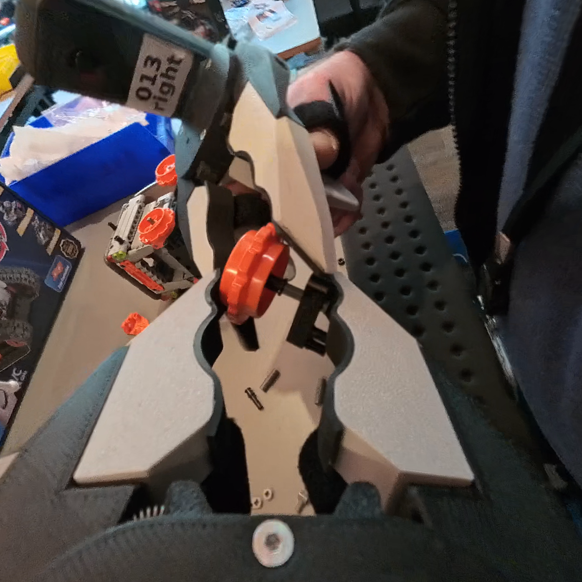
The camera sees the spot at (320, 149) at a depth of 157mm.
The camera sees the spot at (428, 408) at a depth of 74mm.
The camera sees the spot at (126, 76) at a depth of 178mm.
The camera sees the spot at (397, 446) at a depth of 66mm.
